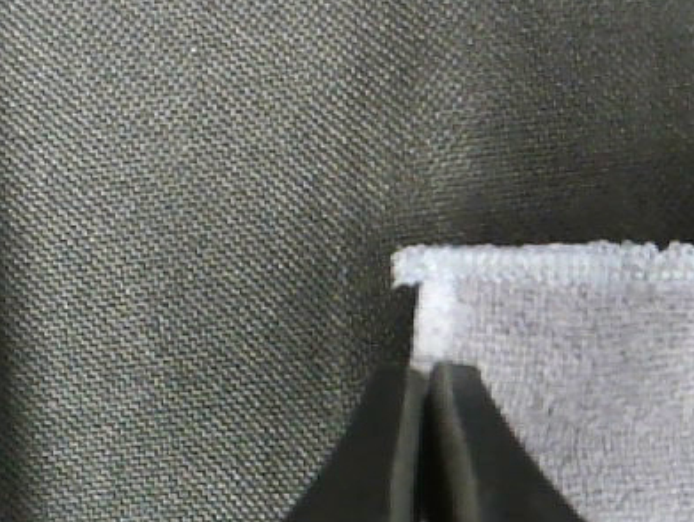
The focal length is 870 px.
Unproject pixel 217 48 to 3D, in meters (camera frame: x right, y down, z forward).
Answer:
(-0.028, -0.046, 0.191)

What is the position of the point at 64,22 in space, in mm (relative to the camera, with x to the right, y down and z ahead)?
(-61, -52, 195)

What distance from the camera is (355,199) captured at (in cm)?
18.8

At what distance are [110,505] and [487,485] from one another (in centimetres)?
13.0

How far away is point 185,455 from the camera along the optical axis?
0.194m

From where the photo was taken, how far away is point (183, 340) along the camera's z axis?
193mm

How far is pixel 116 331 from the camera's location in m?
0.195

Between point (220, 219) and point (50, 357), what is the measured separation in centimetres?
4.7

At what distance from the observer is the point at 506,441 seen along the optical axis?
9.6 centimetres

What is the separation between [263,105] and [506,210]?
0.188ft

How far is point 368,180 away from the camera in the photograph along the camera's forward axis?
7.39 inches

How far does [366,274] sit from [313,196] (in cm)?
2.0

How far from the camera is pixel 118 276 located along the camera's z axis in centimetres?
19.4

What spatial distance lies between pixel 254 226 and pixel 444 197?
41 millimetres

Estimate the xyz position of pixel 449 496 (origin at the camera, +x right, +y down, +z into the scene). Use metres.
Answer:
(0.010, 0.024, 0.090)

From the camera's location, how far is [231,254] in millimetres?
191

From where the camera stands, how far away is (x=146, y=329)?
0.636 feet

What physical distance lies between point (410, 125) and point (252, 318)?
2.11 inches
